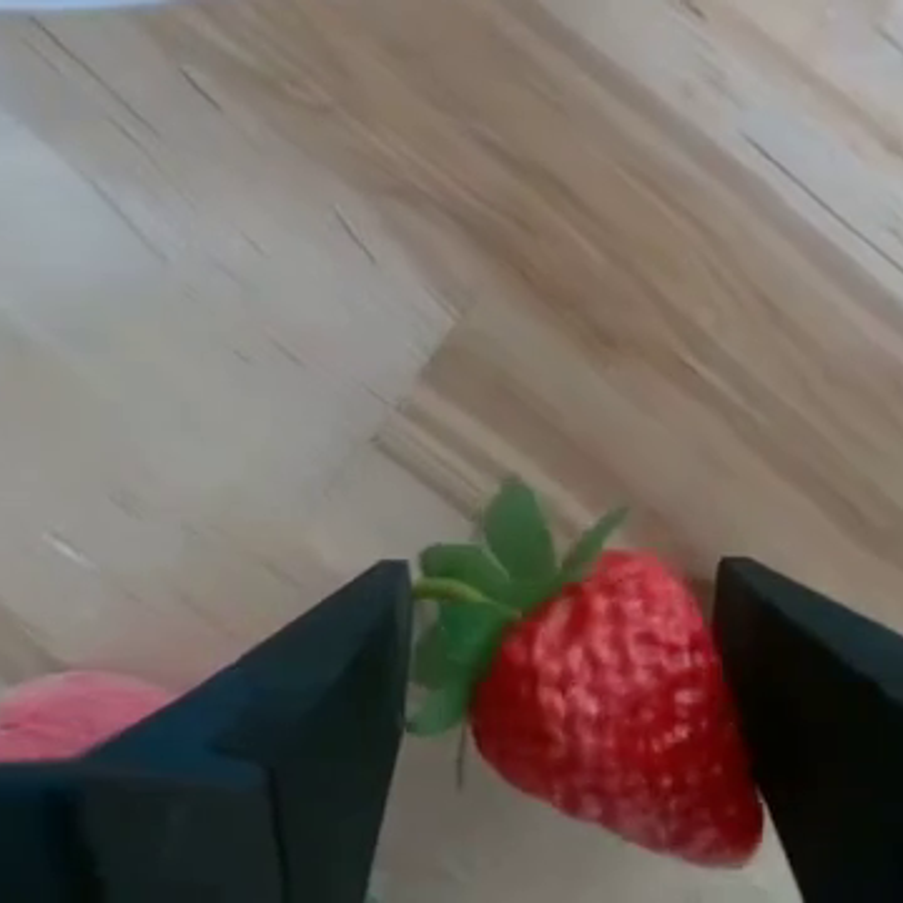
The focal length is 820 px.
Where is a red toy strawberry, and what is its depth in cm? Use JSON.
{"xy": [568, 650], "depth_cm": 9.3}
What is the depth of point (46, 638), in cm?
11.6
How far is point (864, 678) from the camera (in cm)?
7.1
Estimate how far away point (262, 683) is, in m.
0.07
